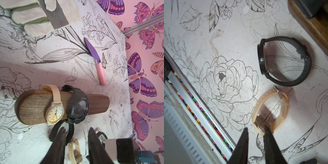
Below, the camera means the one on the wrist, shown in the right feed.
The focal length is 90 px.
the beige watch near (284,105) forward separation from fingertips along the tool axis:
4.6 centimeters
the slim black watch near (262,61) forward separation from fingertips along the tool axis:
4.6 centimeters
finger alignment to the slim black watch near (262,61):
right by 0.6 centimeters, up by 5.7 centimeters
